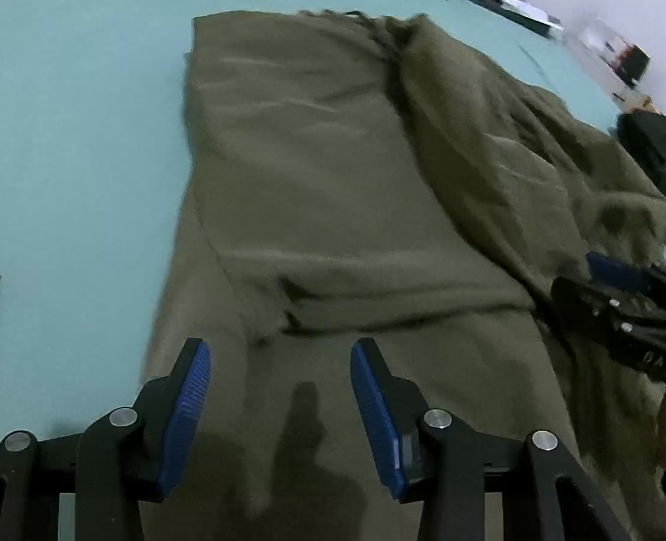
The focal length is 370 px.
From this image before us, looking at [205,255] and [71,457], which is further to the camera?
[205,255]

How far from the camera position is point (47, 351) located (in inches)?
5.42

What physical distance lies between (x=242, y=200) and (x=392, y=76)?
0.179 m

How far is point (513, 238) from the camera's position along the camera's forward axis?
0.685 ft

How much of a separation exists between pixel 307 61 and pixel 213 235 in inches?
6.33

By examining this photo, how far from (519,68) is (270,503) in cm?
73.6

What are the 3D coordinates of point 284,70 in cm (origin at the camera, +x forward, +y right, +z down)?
(23.9, -3.1, -14.2)

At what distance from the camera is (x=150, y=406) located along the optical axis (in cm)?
7.5

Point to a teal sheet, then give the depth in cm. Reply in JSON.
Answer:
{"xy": [41, 94], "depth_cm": 21.5}

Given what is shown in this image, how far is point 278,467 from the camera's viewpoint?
0.456 feet

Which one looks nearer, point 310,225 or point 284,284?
point 284,284

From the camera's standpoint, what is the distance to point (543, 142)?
27.7 cm

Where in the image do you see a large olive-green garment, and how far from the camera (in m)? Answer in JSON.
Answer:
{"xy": [320, 191], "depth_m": 0.205}

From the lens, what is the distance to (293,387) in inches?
6.27

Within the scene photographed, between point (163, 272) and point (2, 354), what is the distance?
0.099m

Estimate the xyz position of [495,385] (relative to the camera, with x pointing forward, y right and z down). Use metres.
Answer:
(0.180, 0.087, 0.061)

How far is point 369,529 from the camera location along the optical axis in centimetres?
13.4

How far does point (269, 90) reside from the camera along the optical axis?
0.226 m

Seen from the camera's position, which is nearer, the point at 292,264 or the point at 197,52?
the point at 292,264
